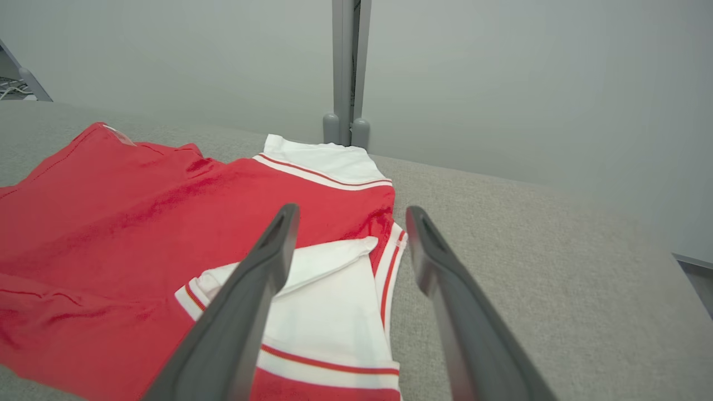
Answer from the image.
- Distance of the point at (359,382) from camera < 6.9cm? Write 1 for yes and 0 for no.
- 0
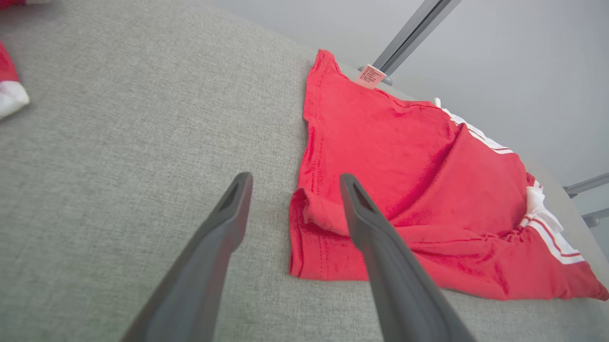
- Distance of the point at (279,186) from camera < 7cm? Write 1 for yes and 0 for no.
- 0
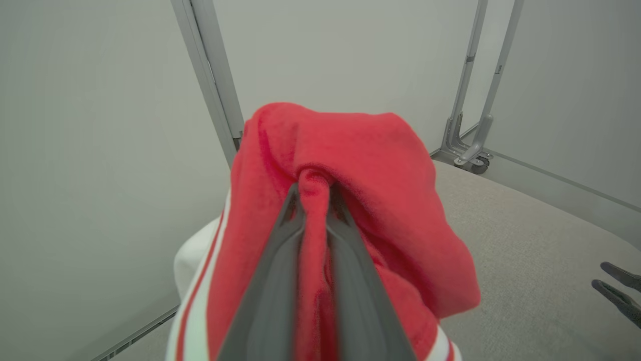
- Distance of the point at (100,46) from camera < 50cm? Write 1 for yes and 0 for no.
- 1
